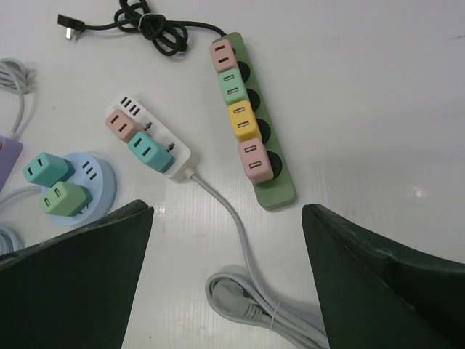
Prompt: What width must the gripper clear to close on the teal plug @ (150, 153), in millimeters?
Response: Around 27mm.

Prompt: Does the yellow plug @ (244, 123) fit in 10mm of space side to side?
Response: No.

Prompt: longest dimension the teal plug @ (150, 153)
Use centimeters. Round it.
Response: Around 6cm.

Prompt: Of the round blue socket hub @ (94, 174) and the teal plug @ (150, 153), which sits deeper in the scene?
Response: The round blue socket hub.

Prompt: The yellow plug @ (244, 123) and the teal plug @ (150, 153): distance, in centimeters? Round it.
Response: Around 11cm.

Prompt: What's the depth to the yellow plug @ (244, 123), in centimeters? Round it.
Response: Around 31cm.

